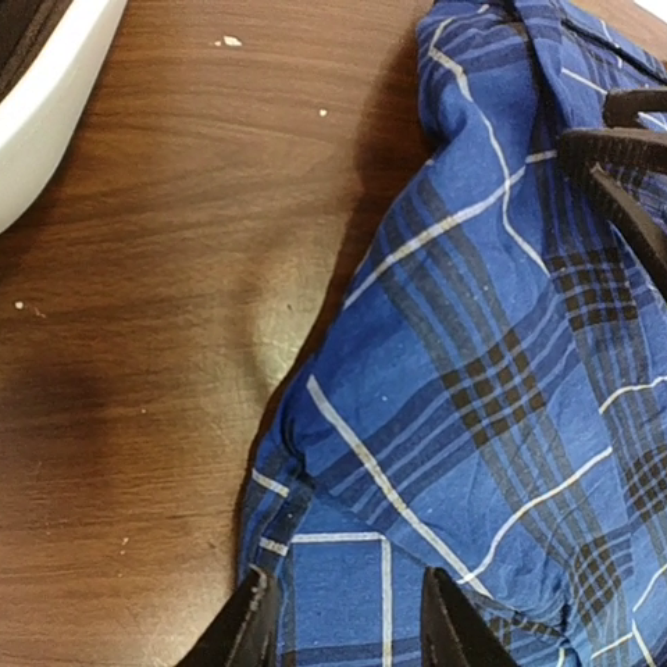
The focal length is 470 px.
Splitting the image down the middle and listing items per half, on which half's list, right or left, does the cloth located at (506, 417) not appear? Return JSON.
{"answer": "left"}
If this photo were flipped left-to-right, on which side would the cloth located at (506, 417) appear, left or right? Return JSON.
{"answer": "left"}
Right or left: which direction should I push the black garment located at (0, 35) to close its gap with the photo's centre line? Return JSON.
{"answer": "right"}
